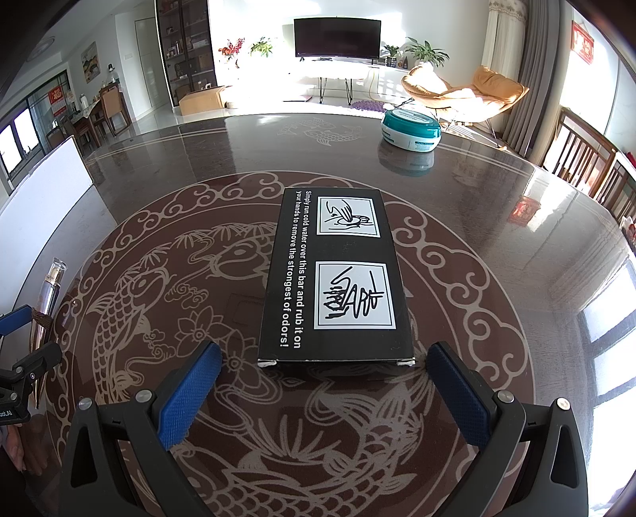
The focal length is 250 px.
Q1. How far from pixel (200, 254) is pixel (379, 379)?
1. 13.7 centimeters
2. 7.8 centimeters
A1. 1. 13.7 centimeters

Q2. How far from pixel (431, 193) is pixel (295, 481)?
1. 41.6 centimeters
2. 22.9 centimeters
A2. 2. 22.9 centimeters

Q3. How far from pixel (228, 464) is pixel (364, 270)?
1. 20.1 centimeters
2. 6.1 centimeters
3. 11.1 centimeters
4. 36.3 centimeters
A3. 3. 11.1 centimeters

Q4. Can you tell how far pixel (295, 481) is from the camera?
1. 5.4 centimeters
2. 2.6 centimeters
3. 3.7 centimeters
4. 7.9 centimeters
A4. 4. 7.9 centimeters

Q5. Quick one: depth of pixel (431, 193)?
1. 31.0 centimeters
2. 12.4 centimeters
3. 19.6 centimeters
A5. 3. 19.6 centimeters

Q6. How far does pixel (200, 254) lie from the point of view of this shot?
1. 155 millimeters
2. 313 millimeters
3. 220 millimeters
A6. 1. 155 millimeters

